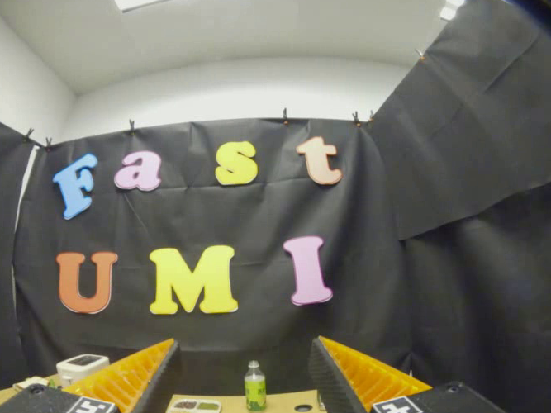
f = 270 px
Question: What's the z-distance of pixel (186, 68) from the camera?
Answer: About 266.0 centimeters from the camera.

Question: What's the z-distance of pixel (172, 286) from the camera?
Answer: About 97.4 centimeters from the camera.

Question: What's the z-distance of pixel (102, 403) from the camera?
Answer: About 5.0 centimeters from the camera.

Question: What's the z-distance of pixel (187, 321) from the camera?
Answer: About 91.3 centimeters from the camera.

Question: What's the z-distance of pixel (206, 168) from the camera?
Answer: About 127.1 centimeters from the camera.

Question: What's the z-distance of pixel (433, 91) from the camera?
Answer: About 95.4 centimeters from the camera.

